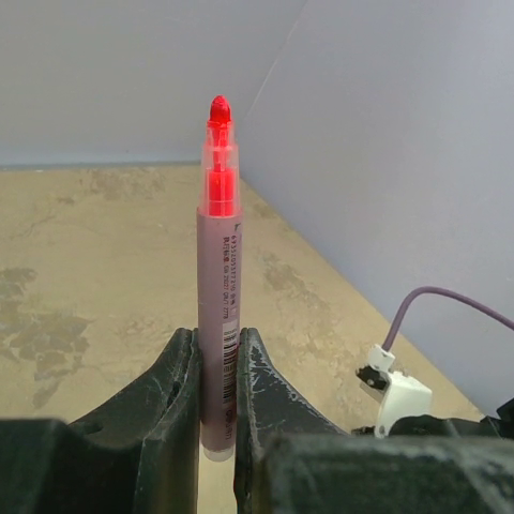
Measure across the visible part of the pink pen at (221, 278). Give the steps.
Actual span ≈ 1.0 cm
Endpoints: (197, 278), (240, 278)
Apparent span = 240 - 197 = 43 px
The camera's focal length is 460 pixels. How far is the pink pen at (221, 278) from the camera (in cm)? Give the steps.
Depth = focal length * actual span / apparent span = 460 * 1.0 / 43 = 10.7 cm
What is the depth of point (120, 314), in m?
0.527
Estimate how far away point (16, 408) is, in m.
0.393
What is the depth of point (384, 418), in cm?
38.6
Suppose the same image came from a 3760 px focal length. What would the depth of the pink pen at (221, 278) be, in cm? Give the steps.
Depth = focal length * actual span / apparent span = 3760 * 1.0 / 43 = 87.4 cm
